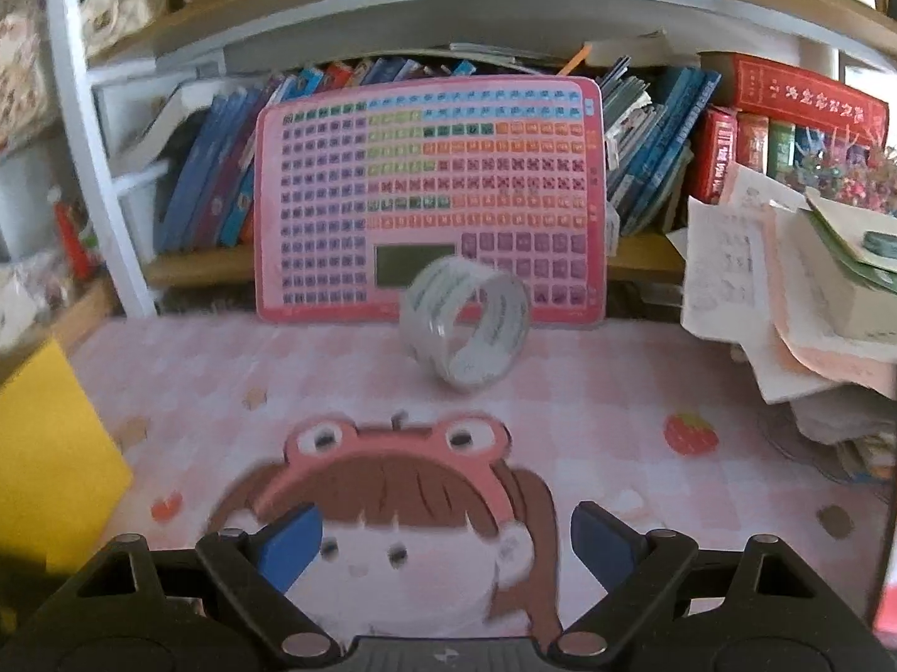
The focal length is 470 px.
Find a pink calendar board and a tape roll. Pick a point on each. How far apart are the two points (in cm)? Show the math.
Pink calendar board: pixel (380, 181), depth ≈ 37.0 cm
Tape roll: pixel (432, 303), depth ≈ 28.4 cm
Gap in the image plane ≈ 13.5 cm
Depth gap = 37.0 − 28.4 = 8.6 cm
Total distance = √(gap in the image plane² + depth gap²) = √(13.5² + 8.6²) = 16.0 cm
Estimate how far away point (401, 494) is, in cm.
25.8
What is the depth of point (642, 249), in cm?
39.1
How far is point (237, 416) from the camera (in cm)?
32.4
